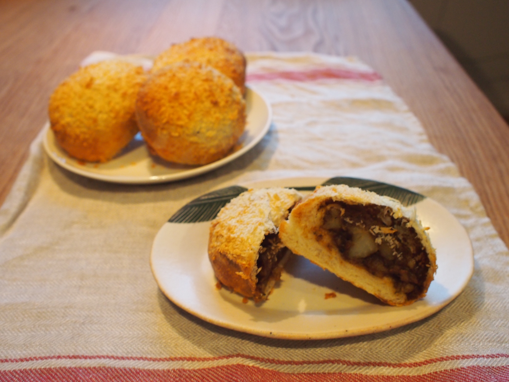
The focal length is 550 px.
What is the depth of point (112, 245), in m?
0.446
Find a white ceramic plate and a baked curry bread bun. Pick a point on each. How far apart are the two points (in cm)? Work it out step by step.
White ceramic plate: at (306, 282), depth: about 38.9 cm
Baked curry bread bun: at (363, 241), depth: about 36.2 cm
Gap in the image plane: about 4.8 cm
Depth gap = 38.9 - 36.2 = 2.7 cm
Straight-line distance = sqrt(gap in the image plane^2 + depth gap^2) = sqrt(4.8^2 + 2.7^2) = 5.5 cm
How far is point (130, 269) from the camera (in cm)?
42.3
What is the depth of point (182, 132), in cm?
48.2
